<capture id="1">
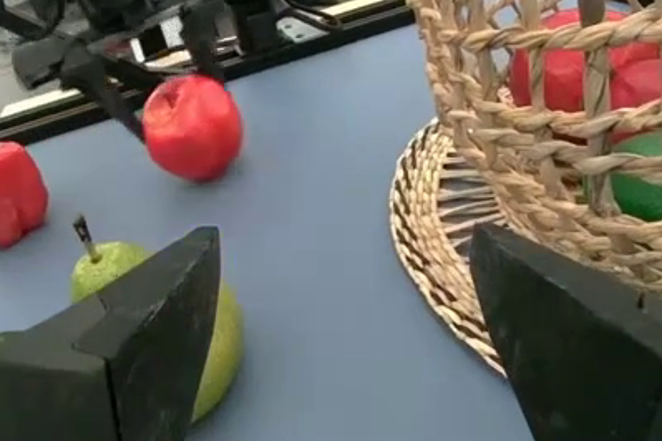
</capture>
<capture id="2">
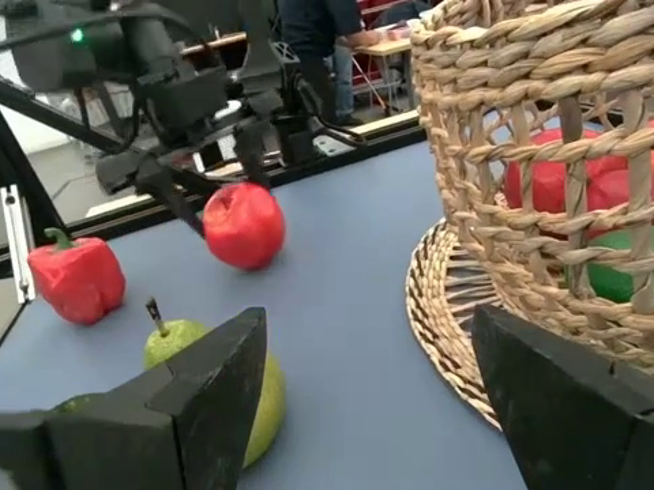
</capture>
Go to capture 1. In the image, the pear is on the left.
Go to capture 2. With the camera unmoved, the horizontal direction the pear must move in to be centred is right.
